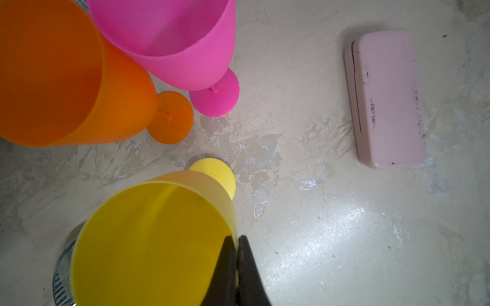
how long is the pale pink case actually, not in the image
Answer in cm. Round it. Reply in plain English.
Along its longest axis, the pale pink case measures 16cm.
